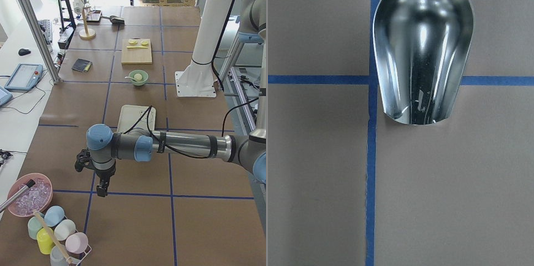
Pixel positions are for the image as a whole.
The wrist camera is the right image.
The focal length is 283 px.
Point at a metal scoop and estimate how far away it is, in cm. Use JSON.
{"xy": [421, 51], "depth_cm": 28.7}
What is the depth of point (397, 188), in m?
0.322
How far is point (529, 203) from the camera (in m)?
0.310
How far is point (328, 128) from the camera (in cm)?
32.8
